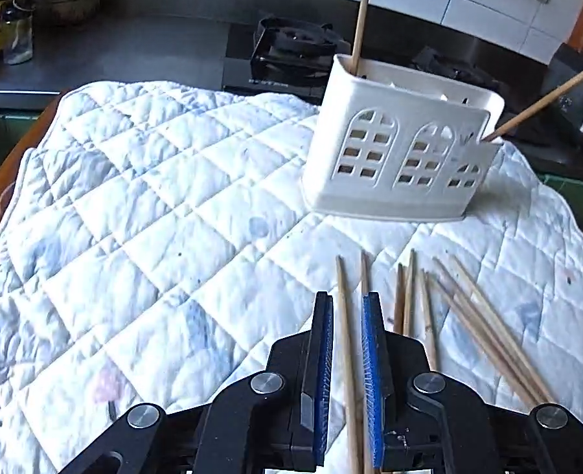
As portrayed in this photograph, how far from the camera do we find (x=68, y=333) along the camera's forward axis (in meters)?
0.245

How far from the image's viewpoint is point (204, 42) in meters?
0.762

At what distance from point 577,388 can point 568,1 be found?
4.298 feet

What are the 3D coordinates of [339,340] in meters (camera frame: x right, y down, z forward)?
(0.034, 0.078, 0.290)

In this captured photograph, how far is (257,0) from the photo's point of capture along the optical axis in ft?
2.950

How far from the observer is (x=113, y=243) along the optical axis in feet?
1.026

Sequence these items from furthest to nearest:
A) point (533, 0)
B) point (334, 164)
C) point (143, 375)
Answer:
point (533, 0) → point (334, 164) → point (143, 375)

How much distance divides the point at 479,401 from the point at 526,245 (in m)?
0.430

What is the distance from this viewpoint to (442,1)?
0.949 metres

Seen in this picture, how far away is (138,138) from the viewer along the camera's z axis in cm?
42.3

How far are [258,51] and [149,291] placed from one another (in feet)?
1.938

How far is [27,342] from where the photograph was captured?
0.750 feet

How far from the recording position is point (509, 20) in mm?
988

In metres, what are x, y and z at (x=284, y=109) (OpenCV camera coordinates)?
(-0.013, -0.178, 0.540)

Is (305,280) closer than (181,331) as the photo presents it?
No

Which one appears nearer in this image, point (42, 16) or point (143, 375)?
point (143, 375)

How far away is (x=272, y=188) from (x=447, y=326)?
217 mm

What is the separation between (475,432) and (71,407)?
0.238 metres

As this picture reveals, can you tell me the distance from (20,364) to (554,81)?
121.3 centimetres

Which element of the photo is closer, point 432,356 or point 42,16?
point 432,356

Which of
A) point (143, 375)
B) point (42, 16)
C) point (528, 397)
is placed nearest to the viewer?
point (143, 375)

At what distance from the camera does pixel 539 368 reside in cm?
29.3

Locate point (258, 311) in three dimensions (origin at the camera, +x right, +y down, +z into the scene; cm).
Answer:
(-2.6, 5.6, 29.5)
